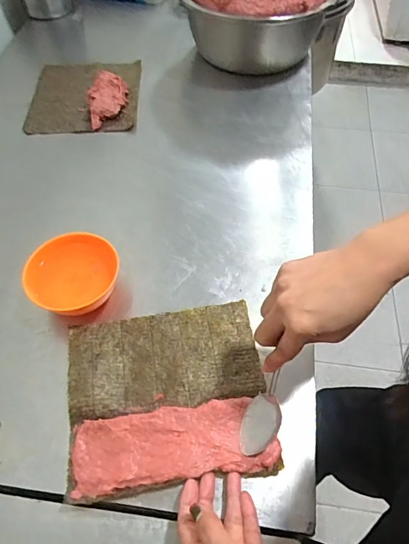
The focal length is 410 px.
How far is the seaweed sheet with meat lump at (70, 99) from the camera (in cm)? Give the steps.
Edge pixels: (30, 102), (138, 98)
Actual span ≈ 18.5 cm
Span in pixels = √((138 − 30)² + (102 − 98)²) = 108 px
Distance = focal length × actual span / span in pixels = 410 × 18.5 / 108 = 70.2 cm
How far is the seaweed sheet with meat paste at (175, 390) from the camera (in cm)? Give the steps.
Edge pixels: (68, 416), (265, 385)
Actual span ≈ 20.5 cm
Span in pixels = √((265 − 68)² + (416 − 385)²) = 199 px
Distance = focal length × actual span / span in pixels = 410 × 20.5 / 199 = 42.2 cm
